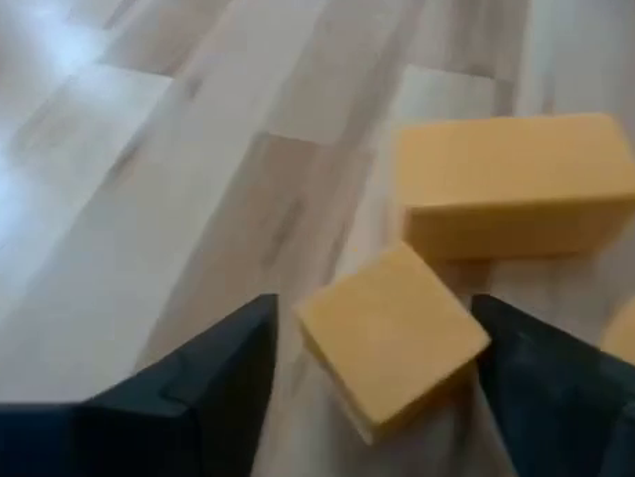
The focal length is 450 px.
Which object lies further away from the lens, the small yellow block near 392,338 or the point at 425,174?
point at 425,174
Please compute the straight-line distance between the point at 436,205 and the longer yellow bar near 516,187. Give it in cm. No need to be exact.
2
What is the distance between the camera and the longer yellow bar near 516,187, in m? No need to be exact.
0.10
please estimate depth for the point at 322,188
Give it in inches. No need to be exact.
6
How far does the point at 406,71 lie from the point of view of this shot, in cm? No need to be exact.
17
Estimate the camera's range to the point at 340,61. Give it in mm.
178
